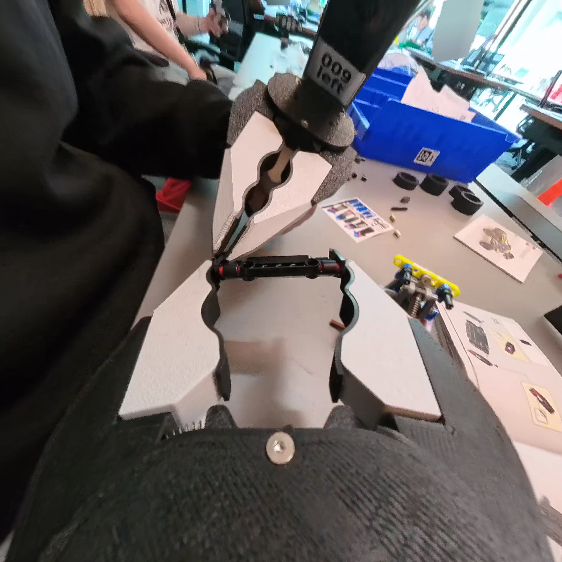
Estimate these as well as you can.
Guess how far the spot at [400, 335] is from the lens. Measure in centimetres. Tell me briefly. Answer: Along the camera's viewing axis, the spot at [400, 335] is 8 centimetres out.
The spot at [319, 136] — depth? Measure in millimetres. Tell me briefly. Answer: Looking through the camera, the spot at [319, 136] is about 166 millimetres away.
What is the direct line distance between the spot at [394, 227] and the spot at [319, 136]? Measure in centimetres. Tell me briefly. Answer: Between the spot at [394, 227] and the spot at [319, 136], the distance is 23 centimetres.
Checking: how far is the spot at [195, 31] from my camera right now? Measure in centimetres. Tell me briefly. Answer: The distance from the camera to the spot at [195, 31] is 98 centimetres.
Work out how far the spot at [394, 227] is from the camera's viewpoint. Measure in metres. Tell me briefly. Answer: Relative to the camera, the spot at [394, 227] sits at a depth of 0.35 metres.
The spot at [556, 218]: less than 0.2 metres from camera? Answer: Nope.
